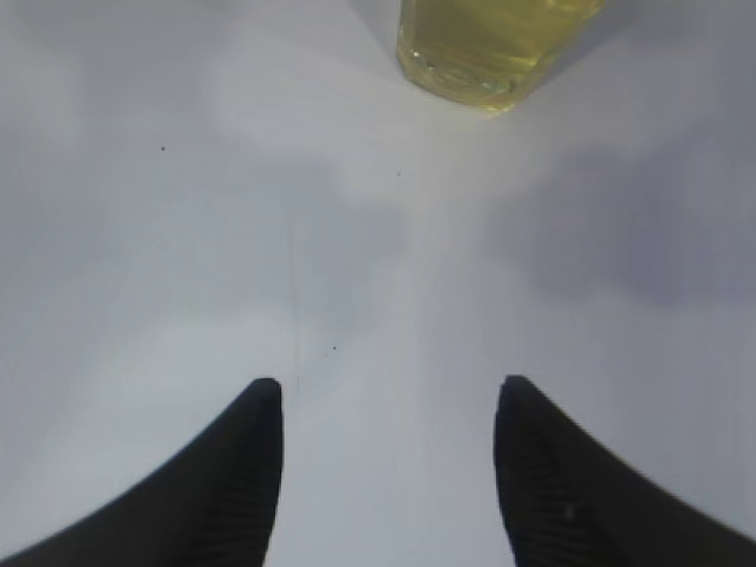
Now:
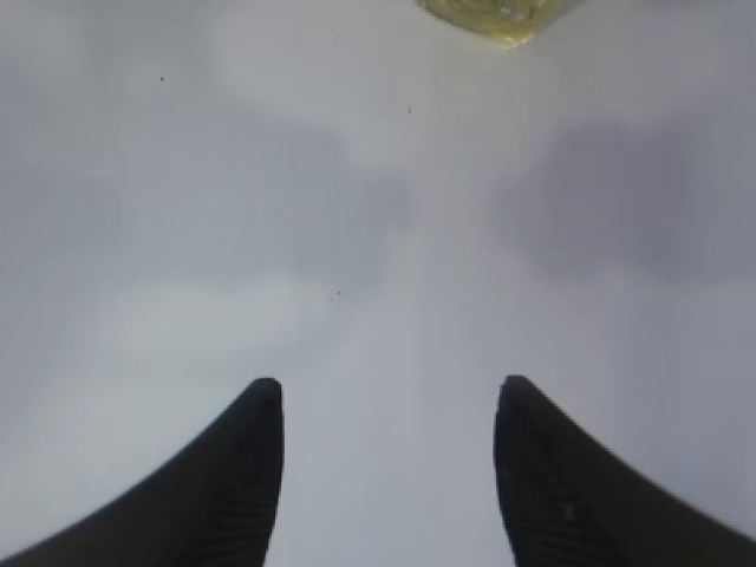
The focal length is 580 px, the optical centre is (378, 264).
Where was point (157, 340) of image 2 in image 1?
[157, 402]
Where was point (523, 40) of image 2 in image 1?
[505, 110]
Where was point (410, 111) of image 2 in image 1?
[400, 176]
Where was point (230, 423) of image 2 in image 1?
on the gripper
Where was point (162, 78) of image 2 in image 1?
[165, 150]
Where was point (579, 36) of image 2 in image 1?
[557, 104]
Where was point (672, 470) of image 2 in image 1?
hidden
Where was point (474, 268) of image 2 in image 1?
[466, 325]
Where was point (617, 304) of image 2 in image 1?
[606, 357]
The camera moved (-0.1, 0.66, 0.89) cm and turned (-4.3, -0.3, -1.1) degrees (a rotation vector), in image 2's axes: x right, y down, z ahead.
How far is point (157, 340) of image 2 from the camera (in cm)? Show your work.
In image 1: (157, 402)
Lens distortion: small
Without the rotation = (157, 402) rotated by (4.3, 0.3, 1.1) degrees = (161, 352)
Disparity in y = 352 - 340 = 12 px
Pixels from centre = 352 - 264 = 88 px
Depth = (focal length * move down - pixels from centre * move ahead) / disparity = (580 * 0.66 - 88 * 0.89) / 12 = (382.8 - 78.32) / 12 = 304.48 / 12 = 25.4 cm
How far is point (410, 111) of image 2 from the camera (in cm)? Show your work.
In image 1: (400, 176)
Lens distortion: small
Without the rotation = (400, 176) rotated by (4.3, 0.3, 1.1) degrees = (406, 131)
Disparity in y = 131 - 111 = 20 px
Pixels from centre = 131 - 264 = -133 px
Depth = (focal length * move down - pixels from centre * move ahead) / disparity = (580 * 0.66 - (-133) * 0.89) / 20 = (382.8 - (-118.37)) / 20 = 501.17 / 20 = 25.1 cm
